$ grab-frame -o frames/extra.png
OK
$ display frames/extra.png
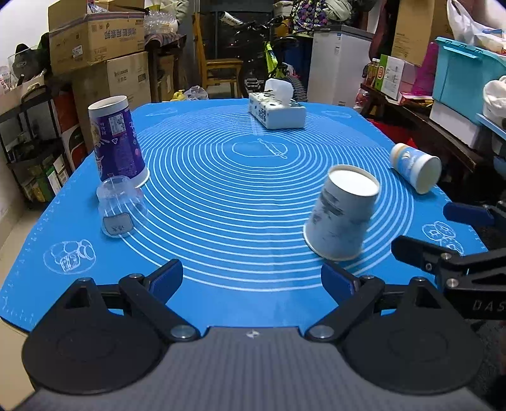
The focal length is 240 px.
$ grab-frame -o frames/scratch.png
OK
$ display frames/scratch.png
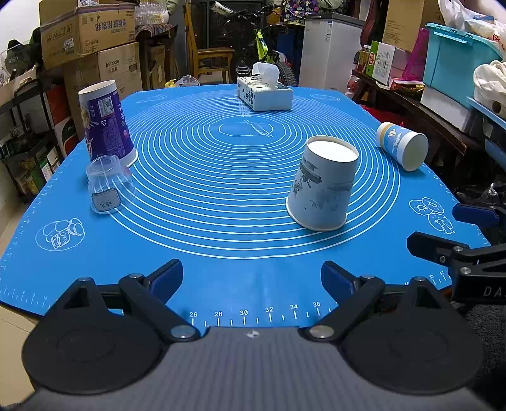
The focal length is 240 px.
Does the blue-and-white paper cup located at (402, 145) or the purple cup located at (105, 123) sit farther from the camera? blue-and-white paper cup
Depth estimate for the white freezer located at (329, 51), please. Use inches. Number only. 47.4
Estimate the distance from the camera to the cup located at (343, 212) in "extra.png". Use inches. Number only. 7.5
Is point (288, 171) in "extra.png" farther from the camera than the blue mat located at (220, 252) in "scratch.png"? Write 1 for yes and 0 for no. 1
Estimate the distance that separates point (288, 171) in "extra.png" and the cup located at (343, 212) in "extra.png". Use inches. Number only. 6.4
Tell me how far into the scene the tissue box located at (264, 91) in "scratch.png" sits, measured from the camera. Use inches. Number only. 17.0
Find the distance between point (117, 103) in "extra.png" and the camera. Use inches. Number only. 8.9
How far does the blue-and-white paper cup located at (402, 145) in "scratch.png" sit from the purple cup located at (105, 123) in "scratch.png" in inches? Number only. 16.5
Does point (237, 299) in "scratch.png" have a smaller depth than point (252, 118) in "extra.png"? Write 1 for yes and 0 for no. 1
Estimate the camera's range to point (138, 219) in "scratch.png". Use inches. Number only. 8.9
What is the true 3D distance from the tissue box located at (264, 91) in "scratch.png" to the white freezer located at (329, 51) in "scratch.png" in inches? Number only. 46.2
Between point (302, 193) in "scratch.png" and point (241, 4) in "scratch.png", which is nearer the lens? point (302, 193) in "scratch.png"
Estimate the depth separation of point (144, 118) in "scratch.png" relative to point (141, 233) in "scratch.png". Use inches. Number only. 8.6
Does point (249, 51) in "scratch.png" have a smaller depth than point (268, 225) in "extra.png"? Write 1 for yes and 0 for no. 0
